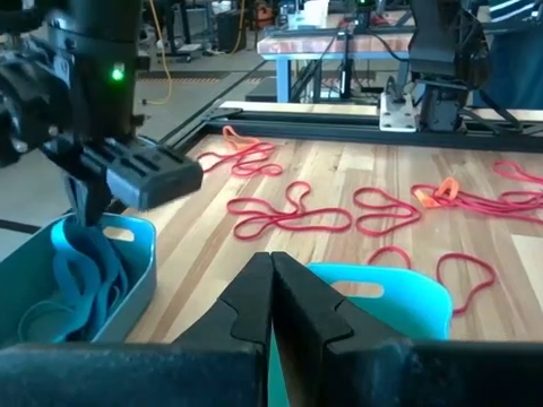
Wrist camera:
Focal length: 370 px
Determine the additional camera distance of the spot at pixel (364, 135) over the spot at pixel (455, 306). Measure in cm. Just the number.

27.0

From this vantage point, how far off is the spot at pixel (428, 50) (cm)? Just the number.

47.1

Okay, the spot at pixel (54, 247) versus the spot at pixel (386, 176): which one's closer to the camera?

spot at pixel (54, 247)

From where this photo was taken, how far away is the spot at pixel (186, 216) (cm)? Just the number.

41.2

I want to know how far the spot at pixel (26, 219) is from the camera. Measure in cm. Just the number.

197.3

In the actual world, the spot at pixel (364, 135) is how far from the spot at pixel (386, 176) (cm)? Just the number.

11.3

